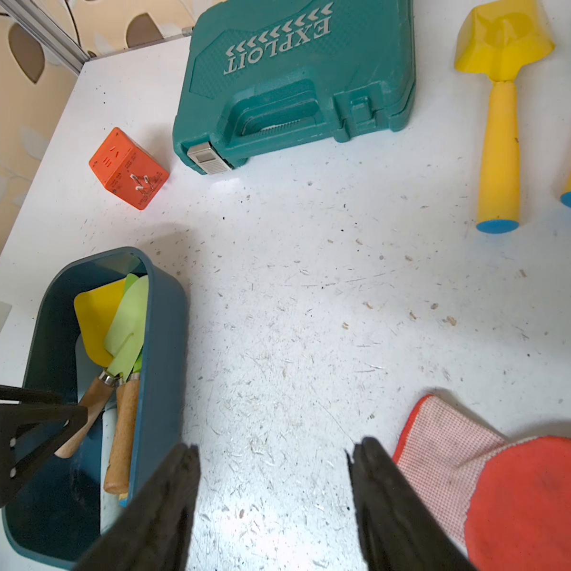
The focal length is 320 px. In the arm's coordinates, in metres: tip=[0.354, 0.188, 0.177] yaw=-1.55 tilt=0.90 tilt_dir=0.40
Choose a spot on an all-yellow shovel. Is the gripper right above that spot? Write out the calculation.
All-yellow shovel: pixel (503, 40)
Spot straight below the gripper: (364, 429)
Offset right in the picture ≈ 0.134 m
Offset up in the picture ≈ 0.260 m
Picture right, in the arm's axes = (cos(yaw), sin(yaw)) = (cos(-1.55), sin(-1.55)) = (0.021, -1.000)
Picture up, in the arm's axes = (-sin(yaw), cos(yaw)) = (1.000, 0.021)
Move = offset right × picture right + offset up × picture up = 0.134 × (0.021, -1.000) + 0.260 × (1.000, 0.021) = (0.263, -0.129) m
Target = tip + move = (0.354, 0.188) + (0.263, -0.129) = (0.617, 0.059) m
Distance to move = √(0.263² + (-0.129)²) = 0.293 m
Lined up (within 0.02 m)? 0.293 ≥ 0.02, so no
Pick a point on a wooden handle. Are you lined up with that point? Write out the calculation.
Wooden handle: pixel (128, 391)
Spot straight below the gripper: (364, 429)
Offset right in the picture ≈ -0.209 m
Offset up in the picture ≈ 0.025 m
Picture right, in the arm's axes = (cos(yaw), sin(yaw)) = (cos(-1.55), sin(-1.55)) = (0.021, -1.000)
Picture up, in the arm's axes = (-sin(yaw), cos(yaw)) = (1.000, 0.021)
Move = offset right × picture right + offset up × picture up = -0.209 × (0.021, -1.000) + 0.025 × (1.000, 0.021) = (0.021, 0.210) m
Target = tip + move = (0.354, 0.188) + (0.021, 0.210) = (0.375, 0.398) m
Distance to move = √(0.021² + 0.210²) = 0.211 m
Lined up (within 0.02 m)? 0.211 ≥ 0.02, so no
